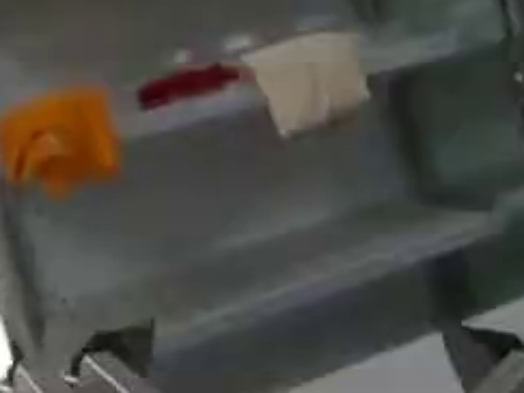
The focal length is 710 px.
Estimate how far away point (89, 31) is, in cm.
153.2
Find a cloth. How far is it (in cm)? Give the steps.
Pixel: (309, 72)
Edges: (266, 96), (361, 64)
Size in the image = √((361 - 266)² + (96 - 64)²) = 100 px
Physical size ≈ 18.7 cm
Depth = focal length × physical size / size in the image = 710 × 18.7 / 100 = 132.8 cm
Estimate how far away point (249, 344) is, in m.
1.58
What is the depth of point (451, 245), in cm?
133.6
